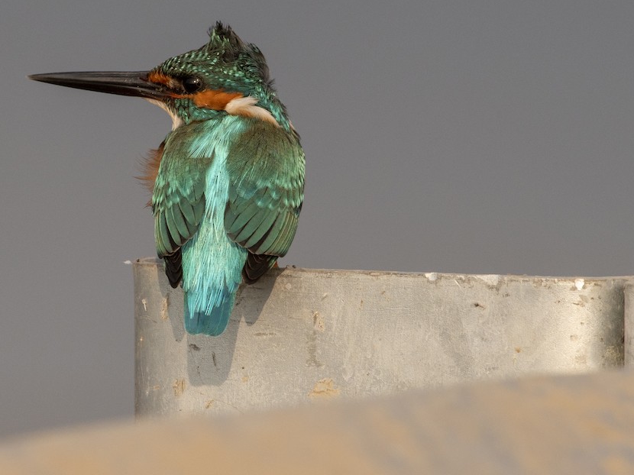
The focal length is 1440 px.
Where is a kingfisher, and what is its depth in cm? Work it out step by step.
Pixel: (215, 170)
Opposite edges: (210, 30), (224, 329)
Apparent size = √((224 − 210)² + (329 − 30)²) = 299 px
True size ≈ 11.7 cm
Depth = focal length × true size ÷ apparent size = 1440 × 11.7 ÷ 299 = 56.3 cm
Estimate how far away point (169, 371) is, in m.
0.51
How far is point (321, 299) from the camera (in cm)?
47.5
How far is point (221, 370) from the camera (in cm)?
49.3
